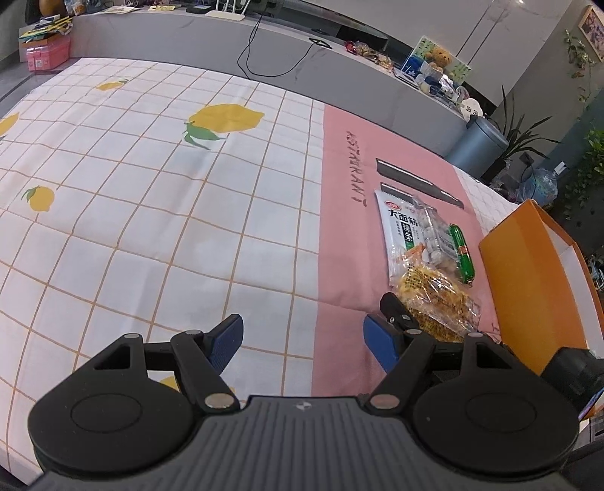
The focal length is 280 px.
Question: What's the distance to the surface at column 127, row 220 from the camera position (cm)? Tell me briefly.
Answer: About 19.3cm.

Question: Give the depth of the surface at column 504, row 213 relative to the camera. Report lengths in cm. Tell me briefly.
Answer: 49.3cm from the camera.

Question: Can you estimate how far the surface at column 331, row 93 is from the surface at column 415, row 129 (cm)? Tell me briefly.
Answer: Roughly 51.6cm in a straight line.

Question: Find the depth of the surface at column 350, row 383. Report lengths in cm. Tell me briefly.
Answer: It's about 18.6cm away.

